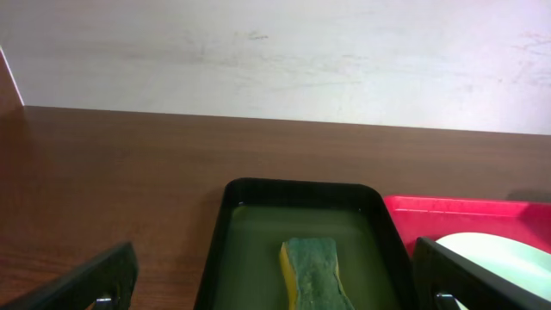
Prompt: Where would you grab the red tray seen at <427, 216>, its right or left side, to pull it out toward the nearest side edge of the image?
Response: right

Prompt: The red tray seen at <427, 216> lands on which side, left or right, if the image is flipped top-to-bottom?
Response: right

